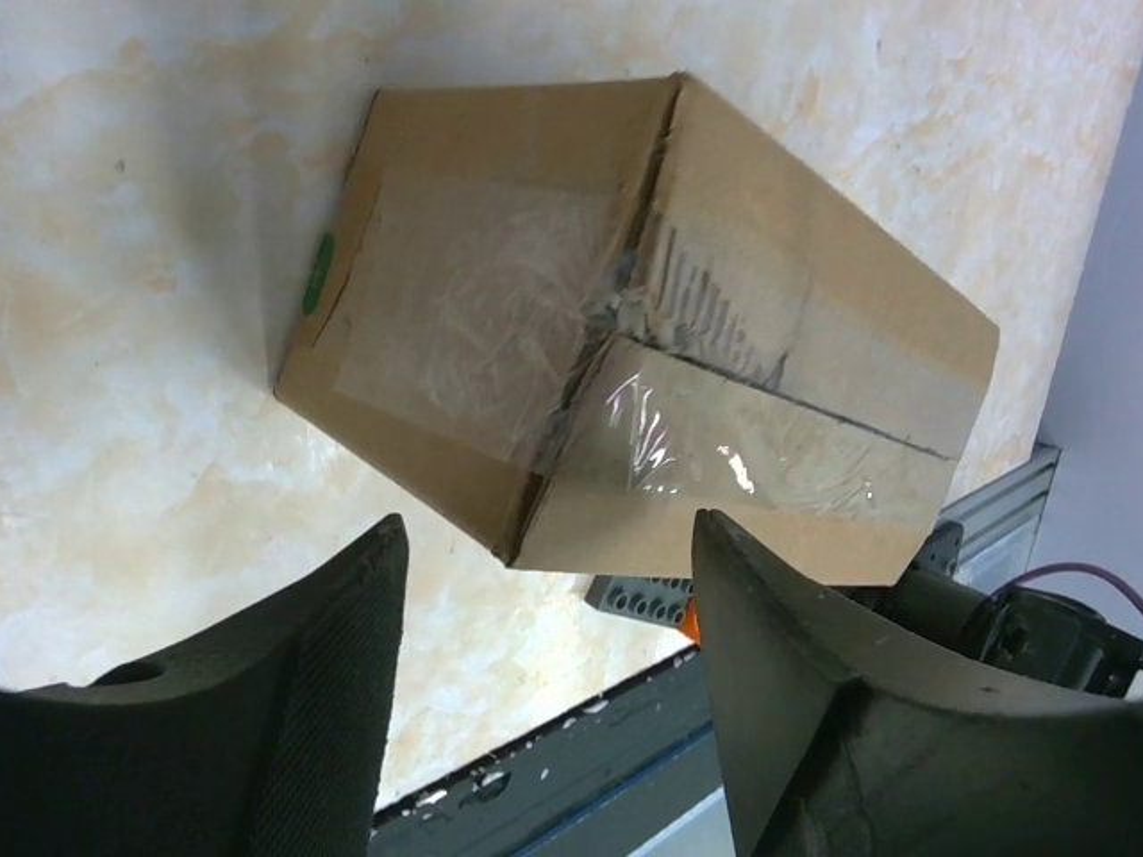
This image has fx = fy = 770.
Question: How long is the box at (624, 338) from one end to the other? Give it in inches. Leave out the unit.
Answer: 8.1

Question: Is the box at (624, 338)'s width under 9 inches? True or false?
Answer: True.

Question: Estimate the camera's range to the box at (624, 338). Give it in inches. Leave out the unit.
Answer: 5.3

